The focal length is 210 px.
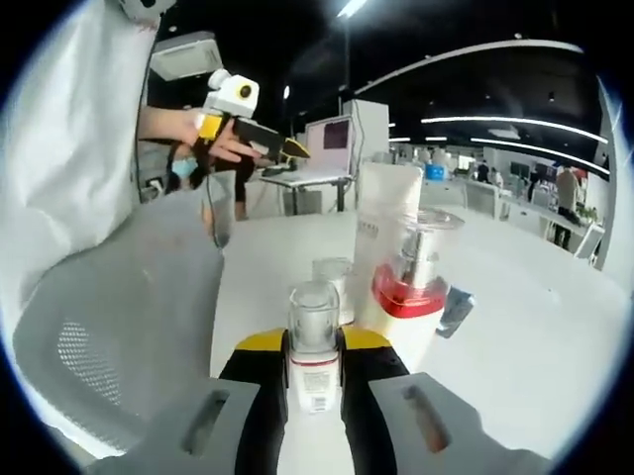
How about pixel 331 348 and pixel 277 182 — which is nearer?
pixel 331 348

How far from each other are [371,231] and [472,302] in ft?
0.848

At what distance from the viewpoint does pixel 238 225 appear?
65.5 cm

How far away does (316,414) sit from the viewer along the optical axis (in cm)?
13.1

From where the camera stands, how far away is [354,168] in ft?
2.502

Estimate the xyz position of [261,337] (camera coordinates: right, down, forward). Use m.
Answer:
(-0.027, 0.051, 0.095)

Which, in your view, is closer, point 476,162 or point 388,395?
point 388,395

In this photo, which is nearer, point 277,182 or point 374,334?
point 374,334

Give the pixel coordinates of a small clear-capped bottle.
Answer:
[314,347]

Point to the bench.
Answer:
[525, 366]

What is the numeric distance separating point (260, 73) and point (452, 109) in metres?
4.209

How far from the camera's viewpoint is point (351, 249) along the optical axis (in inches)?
18.28

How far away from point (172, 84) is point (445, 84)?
506.8 centimetres

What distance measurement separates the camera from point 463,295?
26.6 centimetres

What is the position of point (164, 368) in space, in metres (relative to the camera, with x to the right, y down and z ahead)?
(-0.167, 0.147, 0.155)

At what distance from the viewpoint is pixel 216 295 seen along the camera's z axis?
0.309 m

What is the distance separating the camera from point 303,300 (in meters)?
0.104

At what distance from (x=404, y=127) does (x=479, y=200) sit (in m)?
4.062

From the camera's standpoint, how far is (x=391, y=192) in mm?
119
